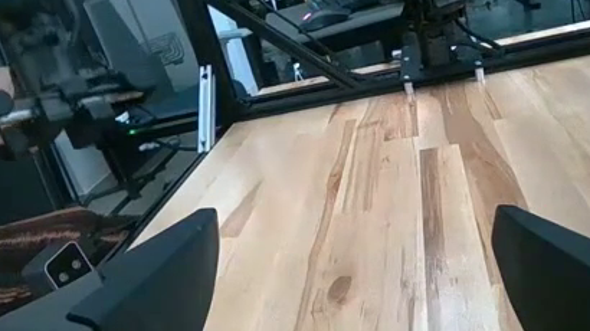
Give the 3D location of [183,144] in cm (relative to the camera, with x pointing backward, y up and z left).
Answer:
(-86.1, 3.9, 20.1)

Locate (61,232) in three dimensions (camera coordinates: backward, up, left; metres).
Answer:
(-0.631, -0.087, 0.306)

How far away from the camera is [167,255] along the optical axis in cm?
8.2

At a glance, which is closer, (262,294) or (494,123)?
(262,294)

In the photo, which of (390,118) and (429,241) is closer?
(429,241)

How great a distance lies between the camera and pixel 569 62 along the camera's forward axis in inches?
25.38

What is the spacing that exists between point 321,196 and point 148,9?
2.519 metres

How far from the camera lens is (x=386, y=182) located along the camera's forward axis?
491 millimetres

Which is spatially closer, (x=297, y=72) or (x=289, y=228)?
(x=289, y=228)

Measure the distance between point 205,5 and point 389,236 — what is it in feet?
1.768

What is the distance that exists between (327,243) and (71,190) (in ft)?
6.943

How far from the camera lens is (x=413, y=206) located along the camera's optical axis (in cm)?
43.4

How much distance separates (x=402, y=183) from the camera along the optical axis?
18.81 inches

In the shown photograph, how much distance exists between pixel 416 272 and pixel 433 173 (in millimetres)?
151

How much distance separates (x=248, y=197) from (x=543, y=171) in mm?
313

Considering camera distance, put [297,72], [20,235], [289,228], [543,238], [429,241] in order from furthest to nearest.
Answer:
[297,72] > [20,235] > [289,228] > [429,241] > [543,238]

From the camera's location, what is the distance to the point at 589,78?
572mm

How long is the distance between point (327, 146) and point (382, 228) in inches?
8.87

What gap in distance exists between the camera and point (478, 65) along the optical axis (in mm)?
685

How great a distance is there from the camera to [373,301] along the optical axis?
340 mm

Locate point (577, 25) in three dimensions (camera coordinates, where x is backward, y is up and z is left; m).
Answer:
(-0.721, 0.226, -0.455)

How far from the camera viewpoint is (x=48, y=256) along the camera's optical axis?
39.8 centimetres

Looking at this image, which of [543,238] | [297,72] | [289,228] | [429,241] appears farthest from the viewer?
[297,72]
